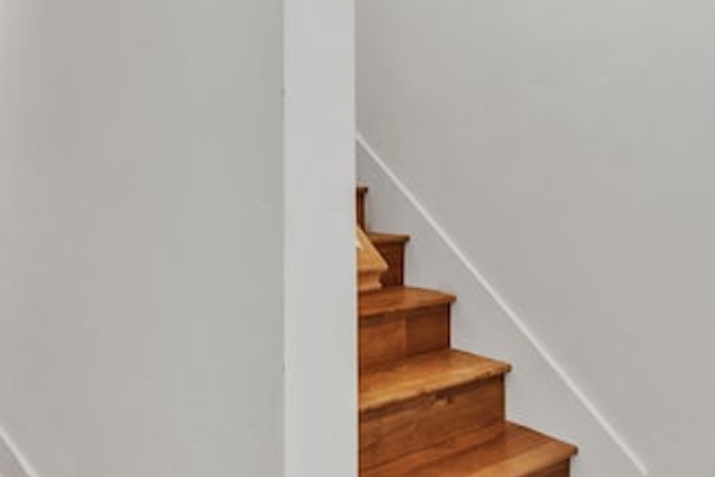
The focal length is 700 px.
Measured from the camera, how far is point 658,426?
1.76 metres

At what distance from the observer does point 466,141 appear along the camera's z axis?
2269mm

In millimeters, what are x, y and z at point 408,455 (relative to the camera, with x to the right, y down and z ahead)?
(143, 567, 1899)

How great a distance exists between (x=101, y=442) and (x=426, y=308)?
3.24 ft

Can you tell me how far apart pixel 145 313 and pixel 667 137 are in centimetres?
128

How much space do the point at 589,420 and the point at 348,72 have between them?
1324 millimetres

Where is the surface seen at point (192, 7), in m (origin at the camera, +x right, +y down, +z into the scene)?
(-0.29, -0.41, 1.22)

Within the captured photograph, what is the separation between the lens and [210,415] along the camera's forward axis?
1.22 metres

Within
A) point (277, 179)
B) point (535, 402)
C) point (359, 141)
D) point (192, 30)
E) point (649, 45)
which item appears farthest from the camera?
point (359, 141)

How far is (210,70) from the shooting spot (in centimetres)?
116

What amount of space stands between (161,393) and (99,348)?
1.29 ft

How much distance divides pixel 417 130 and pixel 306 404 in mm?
1598

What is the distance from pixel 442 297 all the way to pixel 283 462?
1334 mm

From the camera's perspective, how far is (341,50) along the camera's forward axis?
100cm

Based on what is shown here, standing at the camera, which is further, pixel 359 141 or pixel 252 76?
pixel 359 141

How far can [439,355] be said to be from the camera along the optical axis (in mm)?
2251

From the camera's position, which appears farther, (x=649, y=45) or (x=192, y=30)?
(x=649, y=45)

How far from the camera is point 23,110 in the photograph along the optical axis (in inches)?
92.0

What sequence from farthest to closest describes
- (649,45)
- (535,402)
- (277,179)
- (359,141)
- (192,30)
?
1. (359,141)
2. (535,402)
3. (649,45)
4. (192,30)
5. (277,179)

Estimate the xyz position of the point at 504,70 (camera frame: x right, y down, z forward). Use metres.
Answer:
(0.46, -0.53, 2.11)

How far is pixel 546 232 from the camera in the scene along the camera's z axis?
202 cm

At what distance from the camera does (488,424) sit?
2099 millimetres
